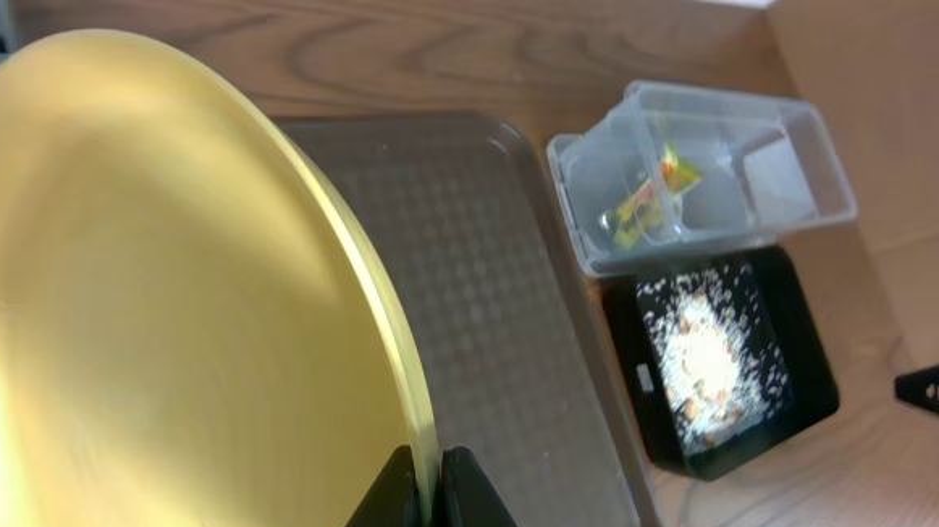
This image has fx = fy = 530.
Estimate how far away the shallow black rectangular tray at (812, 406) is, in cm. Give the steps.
True span ≈ 19.9 cm
Edges: (693, 261), (752, 457)
Span in the image = sqrt((752 - 693)^2 + (457 - 261)^2) = 205 px
Distance = focal length * true span / span in the image = 530 * 19.9 / 205 = 51.4 cm
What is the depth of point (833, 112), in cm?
76.5
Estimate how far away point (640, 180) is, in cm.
43.6
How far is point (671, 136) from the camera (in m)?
0.52
